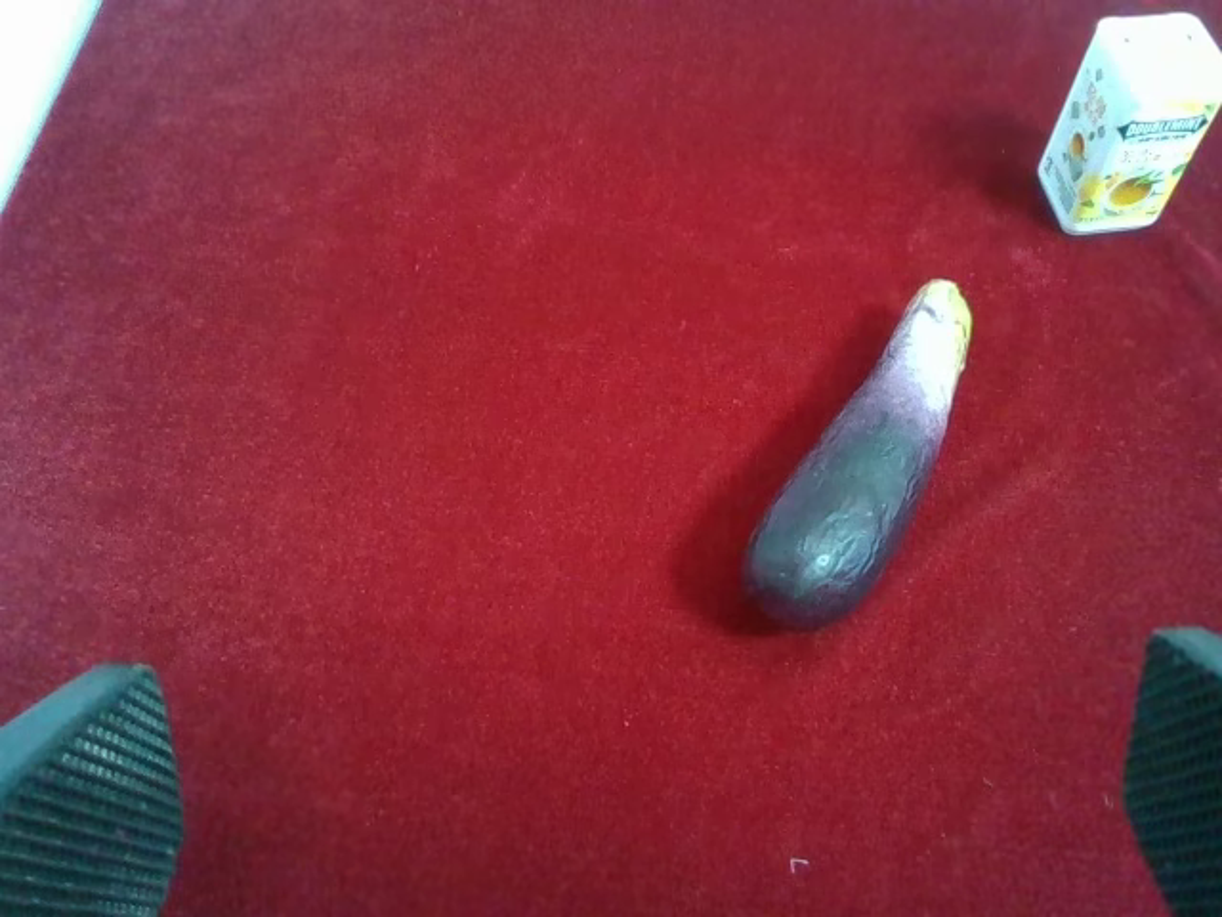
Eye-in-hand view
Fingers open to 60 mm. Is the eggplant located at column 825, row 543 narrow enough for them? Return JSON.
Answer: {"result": true}
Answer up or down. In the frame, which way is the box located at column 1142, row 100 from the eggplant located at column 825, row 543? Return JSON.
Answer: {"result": "up"}
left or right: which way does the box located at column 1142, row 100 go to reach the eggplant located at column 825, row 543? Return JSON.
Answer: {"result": "left"}
